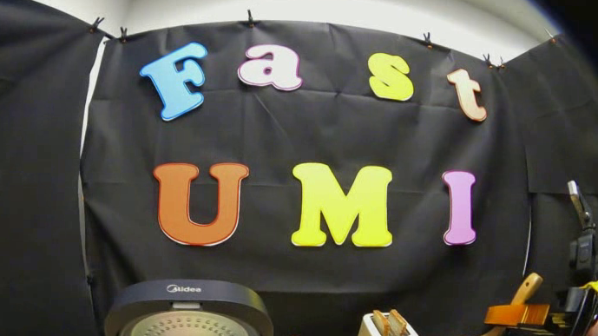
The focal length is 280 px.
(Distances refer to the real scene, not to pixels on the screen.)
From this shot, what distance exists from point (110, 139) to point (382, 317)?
1.055m

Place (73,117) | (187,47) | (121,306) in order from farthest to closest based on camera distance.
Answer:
(187,47) > (73,117) > (121,306)

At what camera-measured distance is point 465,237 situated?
0.841 metres

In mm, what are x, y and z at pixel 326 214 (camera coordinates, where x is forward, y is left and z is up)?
(858, -89, -162)

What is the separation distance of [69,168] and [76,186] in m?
0.080

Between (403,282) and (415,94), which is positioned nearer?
(403,282)

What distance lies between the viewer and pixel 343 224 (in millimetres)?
859

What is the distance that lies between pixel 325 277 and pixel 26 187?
39.10 inches

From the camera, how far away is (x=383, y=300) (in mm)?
792

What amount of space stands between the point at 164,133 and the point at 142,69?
1.076 feet

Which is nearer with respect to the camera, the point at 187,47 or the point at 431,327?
the point at 431,327

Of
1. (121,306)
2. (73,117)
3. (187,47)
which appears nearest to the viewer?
(121,306)

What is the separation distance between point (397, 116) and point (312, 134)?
33.0 cm

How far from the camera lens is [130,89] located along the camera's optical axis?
861mm

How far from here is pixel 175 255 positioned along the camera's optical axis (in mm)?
757

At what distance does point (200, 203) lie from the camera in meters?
0.815

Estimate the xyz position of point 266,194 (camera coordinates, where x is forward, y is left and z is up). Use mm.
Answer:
(850, 99, -94)

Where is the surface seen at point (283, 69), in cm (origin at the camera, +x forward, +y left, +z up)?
(93.8, 3.5, 40.4)

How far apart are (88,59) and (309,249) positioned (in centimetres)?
115.7

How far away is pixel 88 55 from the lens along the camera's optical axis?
0.785m

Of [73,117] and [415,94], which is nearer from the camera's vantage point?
[73,117]

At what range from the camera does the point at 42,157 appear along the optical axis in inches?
23.33

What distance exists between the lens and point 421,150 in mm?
936
